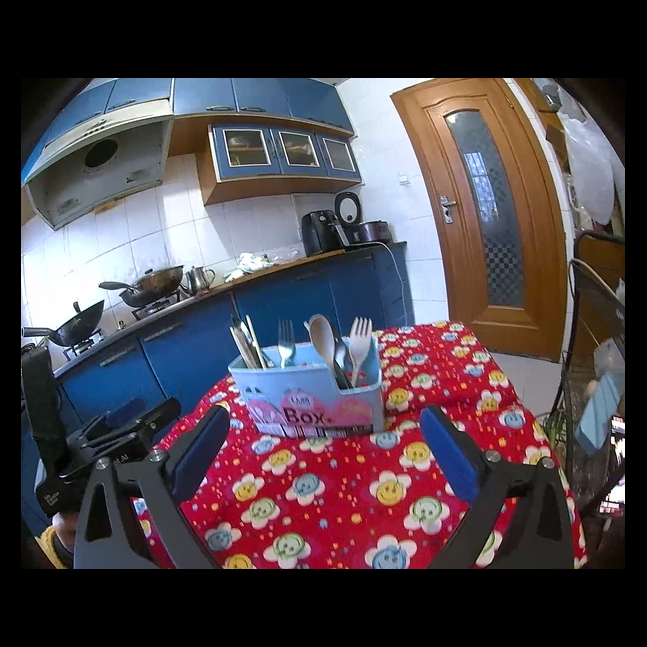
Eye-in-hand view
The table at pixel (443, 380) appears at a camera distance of 12.4in.
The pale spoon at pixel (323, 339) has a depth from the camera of 11.4in.
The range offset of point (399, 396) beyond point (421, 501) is 6.3in.
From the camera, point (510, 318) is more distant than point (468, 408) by 33.1in.
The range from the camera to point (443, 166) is 38.7in.
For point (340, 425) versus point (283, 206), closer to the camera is point (340, 425).
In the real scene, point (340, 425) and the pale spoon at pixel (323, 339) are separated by 4.3in, point to point.
